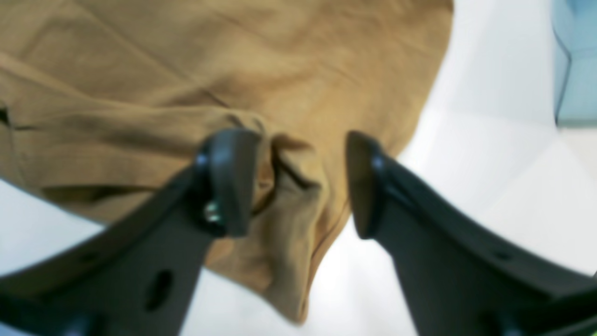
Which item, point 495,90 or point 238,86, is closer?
point 238,86

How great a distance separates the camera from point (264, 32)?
7.51 inches

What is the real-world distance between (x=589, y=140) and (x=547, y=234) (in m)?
0.162

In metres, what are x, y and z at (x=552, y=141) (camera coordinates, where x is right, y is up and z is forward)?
(0.335, 0.036, 0.334)

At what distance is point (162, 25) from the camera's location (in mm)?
166

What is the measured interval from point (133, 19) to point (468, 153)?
0.320 m

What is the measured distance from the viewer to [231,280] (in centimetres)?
19.0

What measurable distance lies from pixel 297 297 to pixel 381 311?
10.7 centimetres

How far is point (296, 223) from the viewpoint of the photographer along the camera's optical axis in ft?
0.607

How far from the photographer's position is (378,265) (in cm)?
24.2

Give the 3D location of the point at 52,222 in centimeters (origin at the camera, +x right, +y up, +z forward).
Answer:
(-14.7, -3.2, 15.1)

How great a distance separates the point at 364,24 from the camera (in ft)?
0.730

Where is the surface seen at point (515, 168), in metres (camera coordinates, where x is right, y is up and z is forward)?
(0.264, 0.000, 0.309)

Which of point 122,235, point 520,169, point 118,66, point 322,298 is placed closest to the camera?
point 122,235

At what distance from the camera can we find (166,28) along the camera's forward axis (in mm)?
167

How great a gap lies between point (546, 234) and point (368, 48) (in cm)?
36.4

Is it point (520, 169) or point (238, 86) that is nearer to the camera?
point (238, 86)

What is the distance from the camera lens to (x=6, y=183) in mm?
142

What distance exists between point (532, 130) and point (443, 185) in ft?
0.535

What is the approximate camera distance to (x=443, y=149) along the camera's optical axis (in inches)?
10.27

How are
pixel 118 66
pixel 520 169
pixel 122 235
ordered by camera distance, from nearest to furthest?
1. pixel 122 235
2. pixel 118 66
3. pixel 520 169

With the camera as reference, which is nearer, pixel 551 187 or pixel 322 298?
pixel 322 298

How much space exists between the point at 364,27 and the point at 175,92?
16.6 cm
